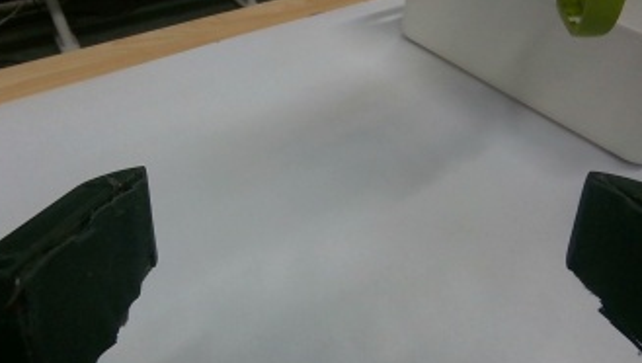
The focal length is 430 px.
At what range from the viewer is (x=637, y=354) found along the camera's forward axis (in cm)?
22.2

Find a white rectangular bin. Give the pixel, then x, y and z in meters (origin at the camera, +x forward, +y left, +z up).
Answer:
[582,53], at (0.311, -0.195, 0.095)

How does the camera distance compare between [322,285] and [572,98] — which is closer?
[322,285]

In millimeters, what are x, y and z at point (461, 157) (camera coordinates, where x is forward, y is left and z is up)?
(322, -107, 19)

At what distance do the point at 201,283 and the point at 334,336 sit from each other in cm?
7.9

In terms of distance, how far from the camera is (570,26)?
0.20 m

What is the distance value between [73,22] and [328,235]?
1886mm

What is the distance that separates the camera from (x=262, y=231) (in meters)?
0.26

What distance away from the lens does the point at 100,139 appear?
1.033 feet

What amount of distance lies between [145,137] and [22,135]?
90 mm

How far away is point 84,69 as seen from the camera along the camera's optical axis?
411 mm

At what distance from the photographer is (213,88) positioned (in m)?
0.37

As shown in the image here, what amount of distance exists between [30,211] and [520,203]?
12.65 inches

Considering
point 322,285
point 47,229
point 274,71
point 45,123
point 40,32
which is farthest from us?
point 40,32

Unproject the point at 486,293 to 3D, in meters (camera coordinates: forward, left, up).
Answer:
(0.242, -0.094, -0.064)

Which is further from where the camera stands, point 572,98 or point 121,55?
point 121,55

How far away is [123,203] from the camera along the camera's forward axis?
77 mm

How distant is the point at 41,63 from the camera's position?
41.8cm
